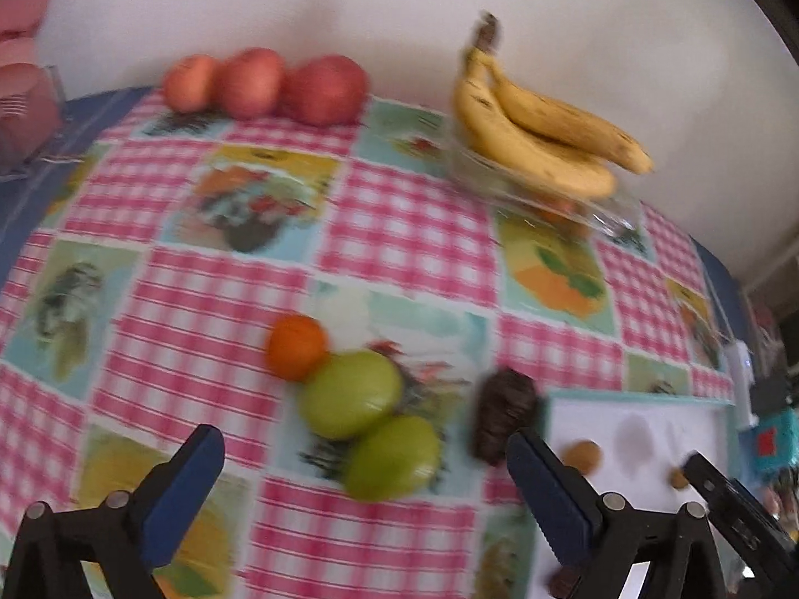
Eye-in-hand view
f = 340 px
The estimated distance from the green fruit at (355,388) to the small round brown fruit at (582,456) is 6 in.
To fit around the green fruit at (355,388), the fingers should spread 2 in.
